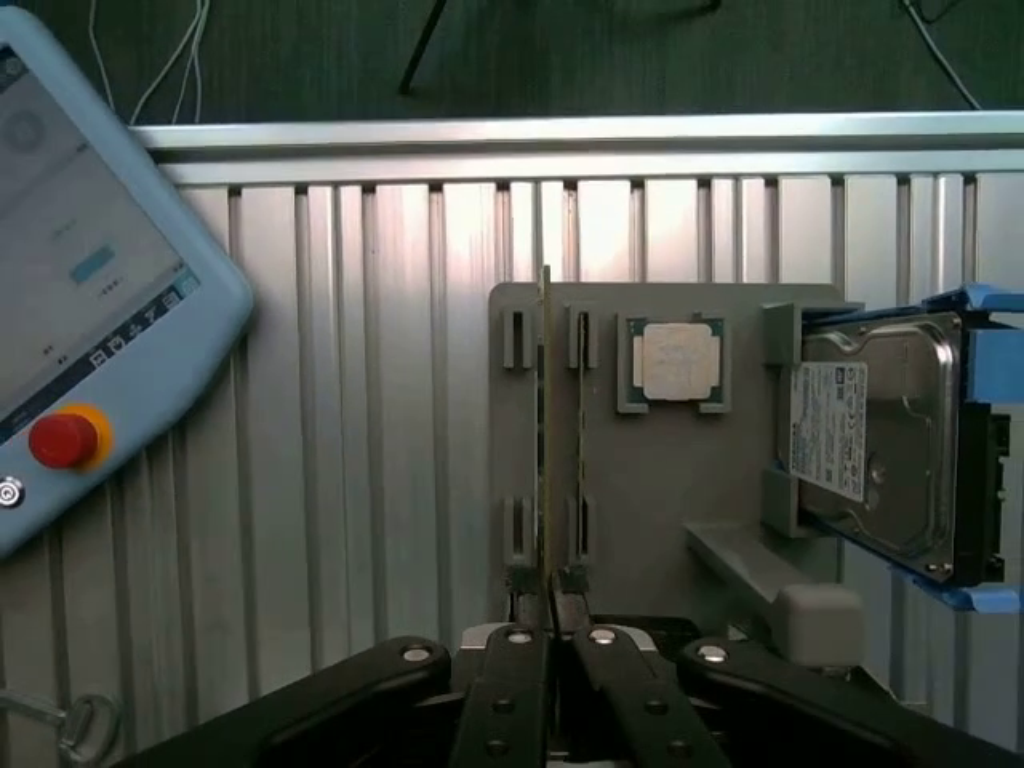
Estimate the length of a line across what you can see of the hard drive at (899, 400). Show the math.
Actual span ≈ 10.3 cm
Edges: (895, 562), (902, 310)
Span in the image = √((902 − 895)² + (562 − 310)²) = 252 px
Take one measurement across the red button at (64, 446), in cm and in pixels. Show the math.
Actual span ≈ 2.8 cm
Edges: (64, 413), (64, 468)
Span in the image = 468 − 413 = 55 px
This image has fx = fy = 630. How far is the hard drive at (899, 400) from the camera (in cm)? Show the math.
Depth = focal length × actual span ÷ span in the image = 630 × 10.3 ÷ 252 = 25.8 cm
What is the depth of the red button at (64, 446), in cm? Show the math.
Depth = focal length × actual span ÷ span in the image = 630 × 2.8 ÷ 55 = 32.1 cm
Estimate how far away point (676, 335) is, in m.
0.353
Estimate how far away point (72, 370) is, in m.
0.344
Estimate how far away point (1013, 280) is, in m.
0.375
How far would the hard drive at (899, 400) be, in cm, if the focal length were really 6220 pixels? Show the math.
Depth = focal length × actual span ÷ span in the image = 6220 × 10.3 ÷ 252 = 254.2 cm
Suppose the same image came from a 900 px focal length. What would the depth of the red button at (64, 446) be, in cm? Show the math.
Depth = focal length × actual span ÷ span in the image = 900 × 2.8 ÷ 55 = 45.8 cm
